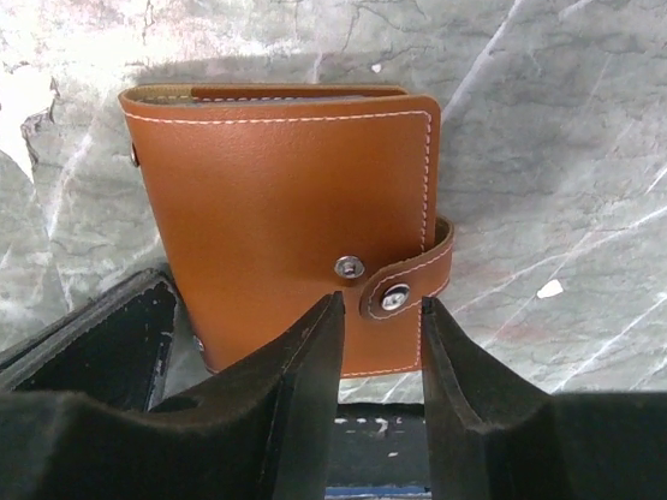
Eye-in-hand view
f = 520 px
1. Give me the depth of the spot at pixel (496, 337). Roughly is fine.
~21 centimeters
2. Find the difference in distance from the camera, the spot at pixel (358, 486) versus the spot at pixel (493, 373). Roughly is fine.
~19 centimeters
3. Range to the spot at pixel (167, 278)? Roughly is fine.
~17 centimeters
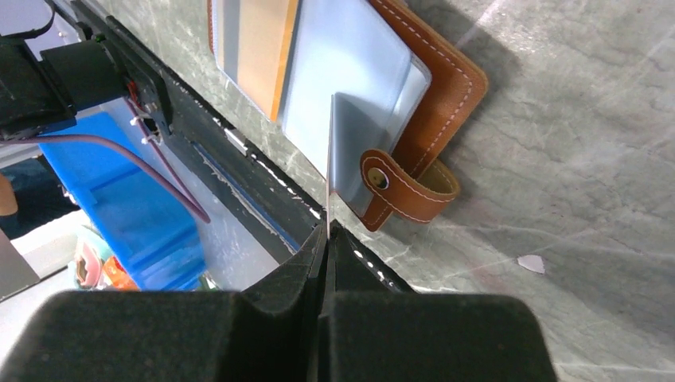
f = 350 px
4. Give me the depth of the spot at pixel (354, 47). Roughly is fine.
~12 centimeters
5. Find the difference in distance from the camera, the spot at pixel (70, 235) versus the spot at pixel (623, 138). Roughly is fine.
~266 centimeters
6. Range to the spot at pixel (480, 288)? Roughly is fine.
~16 centimeters
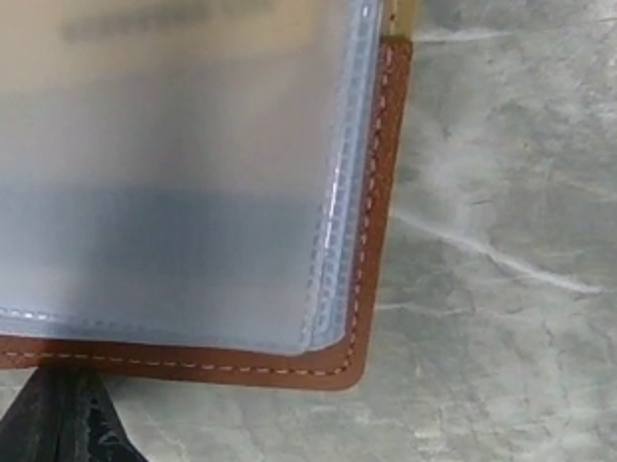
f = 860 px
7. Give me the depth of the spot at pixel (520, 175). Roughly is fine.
~12 centimeters
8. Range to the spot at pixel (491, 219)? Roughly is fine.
~13 centimeters
